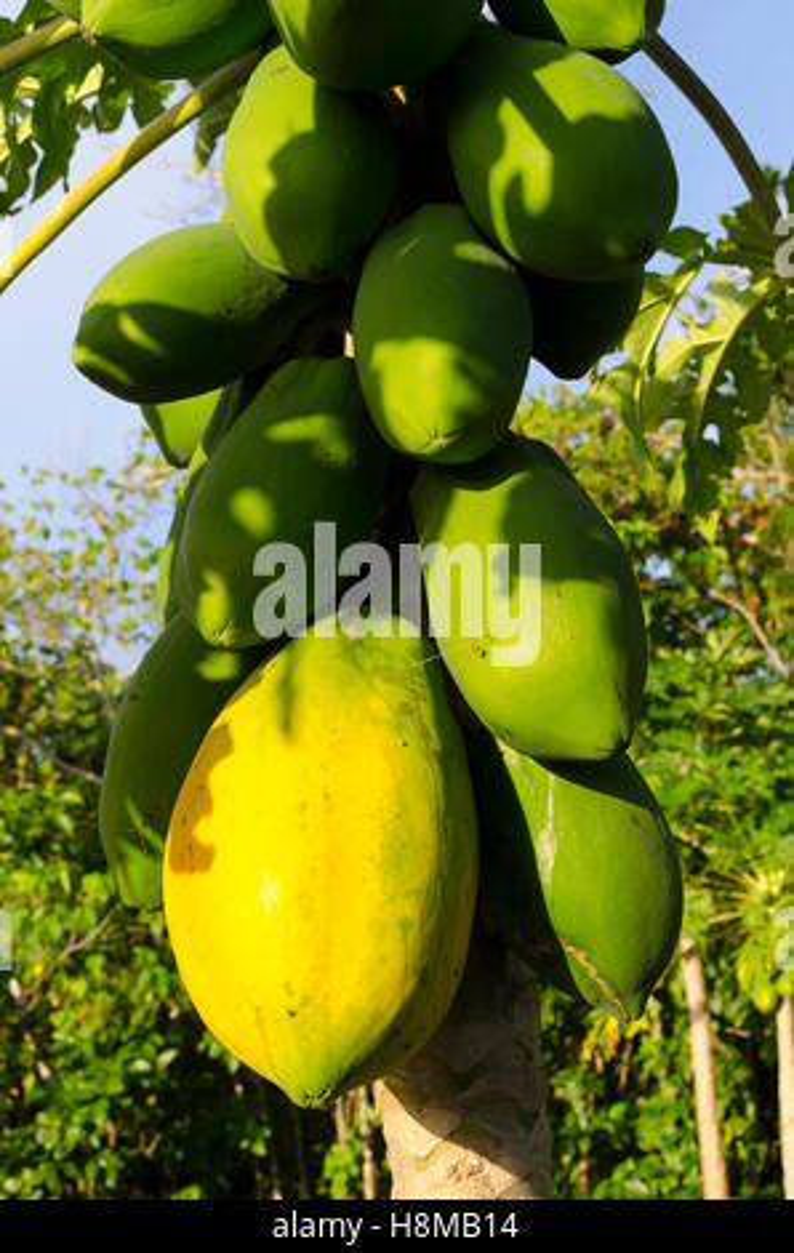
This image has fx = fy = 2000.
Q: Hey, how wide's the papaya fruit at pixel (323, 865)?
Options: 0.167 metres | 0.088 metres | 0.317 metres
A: 0.167 metres
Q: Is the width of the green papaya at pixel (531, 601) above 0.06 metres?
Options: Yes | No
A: Yes
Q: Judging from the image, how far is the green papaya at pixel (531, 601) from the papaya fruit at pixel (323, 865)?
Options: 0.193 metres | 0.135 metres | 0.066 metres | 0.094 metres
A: 0.193 metres
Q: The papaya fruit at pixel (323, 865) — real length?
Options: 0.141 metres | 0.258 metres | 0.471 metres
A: 0.258 metres
